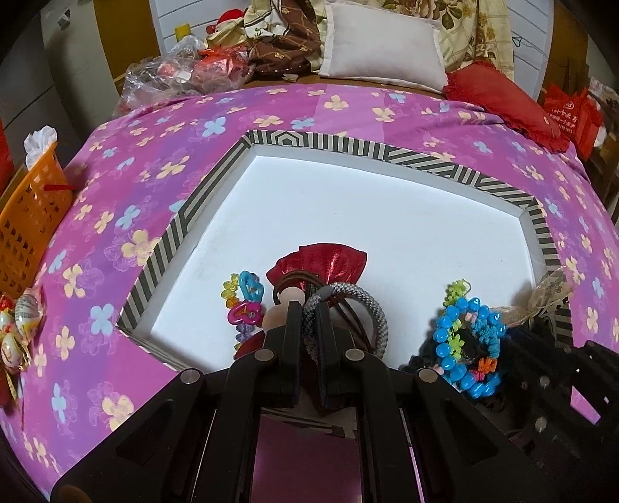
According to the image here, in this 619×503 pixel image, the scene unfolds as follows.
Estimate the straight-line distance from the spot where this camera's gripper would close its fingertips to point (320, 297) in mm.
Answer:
13

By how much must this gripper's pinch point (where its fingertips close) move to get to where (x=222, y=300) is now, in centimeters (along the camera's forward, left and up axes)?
(3.2, 6.0, 0.1)

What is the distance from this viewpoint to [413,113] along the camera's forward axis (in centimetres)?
30.8

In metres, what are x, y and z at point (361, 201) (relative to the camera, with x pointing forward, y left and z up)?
(0.208, -0.049, 0.047)

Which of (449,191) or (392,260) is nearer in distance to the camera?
(392,260)

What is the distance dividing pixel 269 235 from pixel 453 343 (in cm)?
15.8

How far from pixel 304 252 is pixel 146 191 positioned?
23.4cm

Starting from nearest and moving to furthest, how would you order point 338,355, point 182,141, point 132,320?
point 338,355, point 132,320, point 182,141

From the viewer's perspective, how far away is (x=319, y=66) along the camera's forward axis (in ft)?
1.809

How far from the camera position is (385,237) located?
0.185 metres

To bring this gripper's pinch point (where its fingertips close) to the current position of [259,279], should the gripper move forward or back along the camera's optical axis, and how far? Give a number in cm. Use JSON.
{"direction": "forward", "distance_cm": 3.9}

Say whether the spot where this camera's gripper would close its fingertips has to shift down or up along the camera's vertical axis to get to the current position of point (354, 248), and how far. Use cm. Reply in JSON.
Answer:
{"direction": "up", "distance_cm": 3.9}

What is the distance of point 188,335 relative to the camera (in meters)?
0.149

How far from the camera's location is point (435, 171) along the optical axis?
7.91 inches

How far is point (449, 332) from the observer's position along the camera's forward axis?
4.90 inches

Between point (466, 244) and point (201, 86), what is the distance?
28.19 inches

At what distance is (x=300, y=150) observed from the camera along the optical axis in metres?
0.233

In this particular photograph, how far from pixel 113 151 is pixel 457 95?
854 millimetres

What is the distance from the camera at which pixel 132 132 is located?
1.219 feet

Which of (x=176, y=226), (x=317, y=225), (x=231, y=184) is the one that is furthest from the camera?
(x=231, y=184)

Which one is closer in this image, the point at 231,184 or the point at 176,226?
the point at 176,226

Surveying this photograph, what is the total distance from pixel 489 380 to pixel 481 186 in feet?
0.607

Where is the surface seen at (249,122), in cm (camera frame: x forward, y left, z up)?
(32.0, 8.7, 20.1)

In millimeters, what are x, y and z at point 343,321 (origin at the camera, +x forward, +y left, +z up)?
(146, -24, -43)

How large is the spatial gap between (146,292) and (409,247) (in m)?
0.204

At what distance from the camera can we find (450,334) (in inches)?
4.89

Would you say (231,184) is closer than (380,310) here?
No
